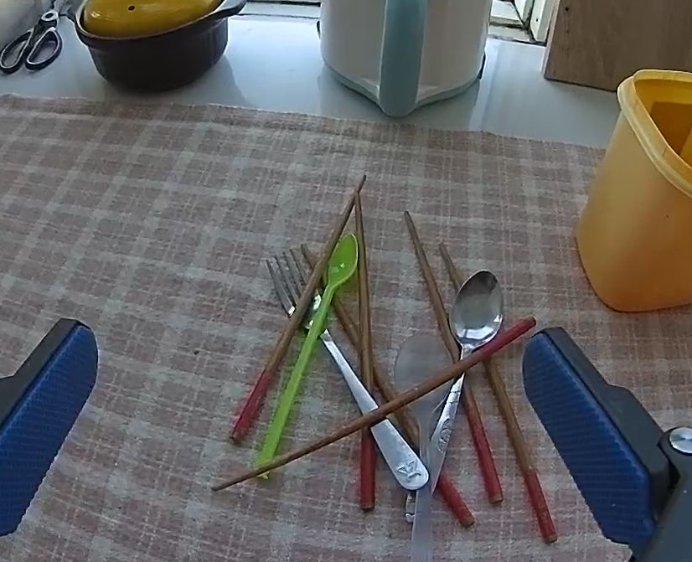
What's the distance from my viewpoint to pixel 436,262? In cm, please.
36.7 centimeters.
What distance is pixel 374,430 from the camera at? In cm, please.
28.7 centimeters.
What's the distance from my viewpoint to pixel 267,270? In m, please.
0.358 meters.
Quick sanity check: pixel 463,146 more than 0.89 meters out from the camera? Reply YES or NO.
NO.
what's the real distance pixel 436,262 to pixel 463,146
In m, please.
0.132 meters.
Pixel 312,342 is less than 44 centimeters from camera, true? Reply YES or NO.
YES.
